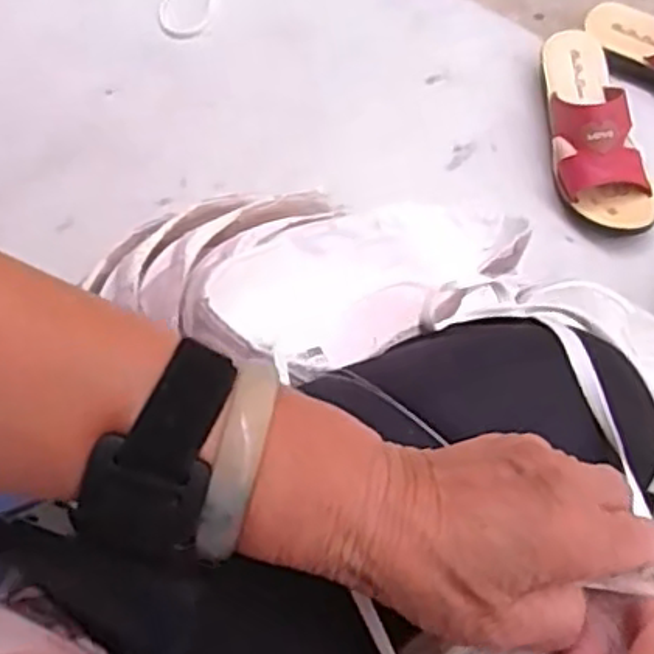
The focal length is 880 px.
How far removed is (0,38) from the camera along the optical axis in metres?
0.98

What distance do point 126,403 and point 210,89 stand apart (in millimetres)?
747

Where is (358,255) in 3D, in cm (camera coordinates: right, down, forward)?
(2.1, -4.6, 56.5)

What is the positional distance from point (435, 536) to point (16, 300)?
0.490 feet

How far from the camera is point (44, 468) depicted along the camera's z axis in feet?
0.90

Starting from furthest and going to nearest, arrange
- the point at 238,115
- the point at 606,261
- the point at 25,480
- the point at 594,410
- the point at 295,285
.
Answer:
1. the point at 238,115
2. the point at 606,261
3. the point at 295,285
4. the point at 594,410
5. the point at 25,480

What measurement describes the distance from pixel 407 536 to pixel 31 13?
35.01 inches

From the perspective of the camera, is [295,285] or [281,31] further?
[281,31]

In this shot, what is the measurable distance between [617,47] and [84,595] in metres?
0.78

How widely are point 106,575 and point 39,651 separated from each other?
33 millimetres

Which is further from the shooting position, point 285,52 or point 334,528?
point 285,52

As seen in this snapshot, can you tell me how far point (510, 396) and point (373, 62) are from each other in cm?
63.5

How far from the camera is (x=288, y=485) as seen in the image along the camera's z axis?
0.28 m

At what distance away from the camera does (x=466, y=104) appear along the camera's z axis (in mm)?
900

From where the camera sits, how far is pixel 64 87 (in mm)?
960

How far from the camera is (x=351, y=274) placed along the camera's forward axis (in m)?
0.56

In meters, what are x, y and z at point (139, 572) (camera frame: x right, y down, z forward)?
(-0.063, 0.083, 0.310)

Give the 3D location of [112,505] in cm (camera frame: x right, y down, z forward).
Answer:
(-6.6, 5.5, 28.3)

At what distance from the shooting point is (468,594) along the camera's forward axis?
28.6cm

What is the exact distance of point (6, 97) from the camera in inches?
37.67

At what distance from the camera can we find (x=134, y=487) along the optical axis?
0.906 feet

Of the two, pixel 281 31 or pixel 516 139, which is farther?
pixel 281 31

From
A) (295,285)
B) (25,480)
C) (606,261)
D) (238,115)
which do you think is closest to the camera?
(25,480)
